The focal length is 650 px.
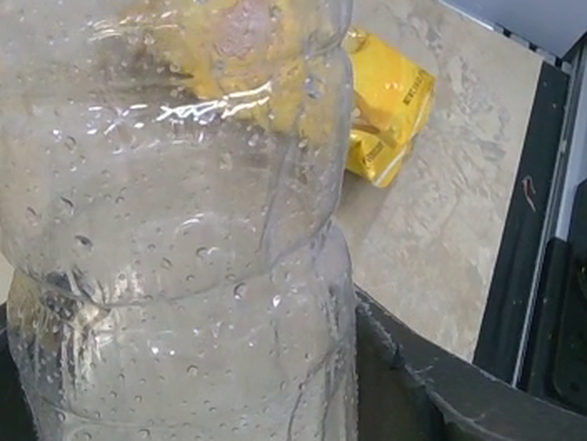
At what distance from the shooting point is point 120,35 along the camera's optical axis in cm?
8.4

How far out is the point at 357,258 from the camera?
1.496 feet

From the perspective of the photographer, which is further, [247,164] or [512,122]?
[512,122]

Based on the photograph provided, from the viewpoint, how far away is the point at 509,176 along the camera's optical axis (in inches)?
21.38

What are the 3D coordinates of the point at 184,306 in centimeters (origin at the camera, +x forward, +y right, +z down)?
(9.6, -1.6, 1.3)

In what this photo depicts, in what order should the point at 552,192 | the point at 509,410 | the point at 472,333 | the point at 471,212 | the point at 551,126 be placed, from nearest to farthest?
the point at 509,410 → the point at 472,333 → the point at 471,212 → the point at 552,192 → the point at 551,126

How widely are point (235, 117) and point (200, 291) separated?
1.02 inches

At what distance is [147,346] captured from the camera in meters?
0.096

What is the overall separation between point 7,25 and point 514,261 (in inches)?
18.54

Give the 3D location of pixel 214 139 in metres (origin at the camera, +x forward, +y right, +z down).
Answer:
(0.091, -0.011, -0.011)

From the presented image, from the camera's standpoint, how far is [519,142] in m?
0.568

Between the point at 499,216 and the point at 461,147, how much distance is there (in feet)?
0.212

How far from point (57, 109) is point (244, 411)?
5.4 centimetres

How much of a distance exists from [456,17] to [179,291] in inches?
23.50

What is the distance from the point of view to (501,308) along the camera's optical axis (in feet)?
1.564

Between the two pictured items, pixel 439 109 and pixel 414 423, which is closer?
pixel 414 423

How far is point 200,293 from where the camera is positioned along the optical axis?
9.6cm

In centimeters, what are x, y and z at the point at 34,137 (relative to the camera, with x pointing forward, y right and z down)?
(8.7, -3.6, -1.1)

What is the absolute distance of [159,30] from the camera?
8.4 cm

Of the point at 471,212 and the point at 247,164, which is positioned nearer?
the point at 247,164

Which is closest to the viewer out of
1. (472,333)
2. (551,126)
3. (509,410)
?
(509,410)

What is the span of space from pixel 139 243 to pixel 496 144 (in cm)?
50.6

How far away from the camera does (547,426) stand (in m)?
0.075
